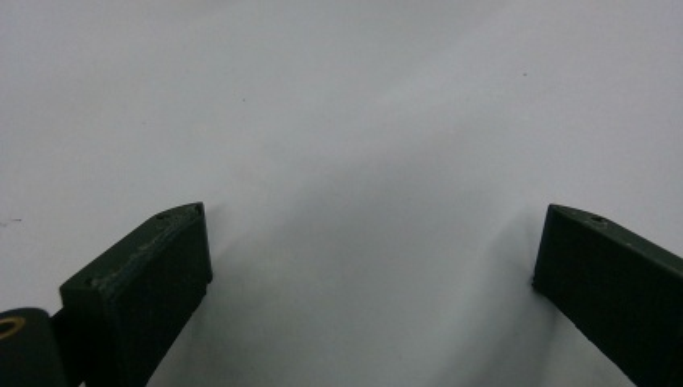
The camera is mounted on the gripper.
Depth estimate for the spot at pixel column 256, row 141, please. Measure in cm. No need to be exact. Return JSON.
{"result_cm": 12}
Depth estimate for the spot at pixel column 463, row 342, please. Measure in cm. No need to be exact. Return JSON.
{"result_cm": 9}
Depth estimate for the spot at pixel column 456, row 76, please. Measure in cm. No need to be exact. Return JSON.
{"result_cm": 13}
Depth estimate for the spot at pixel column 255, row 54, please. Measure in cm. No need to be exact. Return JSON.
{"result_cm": 14}
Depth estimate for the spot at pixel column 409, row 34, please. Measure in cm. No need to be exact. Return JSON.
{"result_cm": 14}
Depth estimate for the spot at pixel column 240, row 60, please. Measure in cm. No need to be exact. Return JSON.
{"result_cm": 14}
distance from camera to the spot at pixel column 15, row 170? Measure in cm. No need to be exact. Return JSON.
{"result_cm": 12}
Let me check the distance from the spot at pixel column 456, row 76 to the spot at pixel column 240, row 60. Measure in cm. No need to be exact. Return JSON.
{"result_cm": 8}
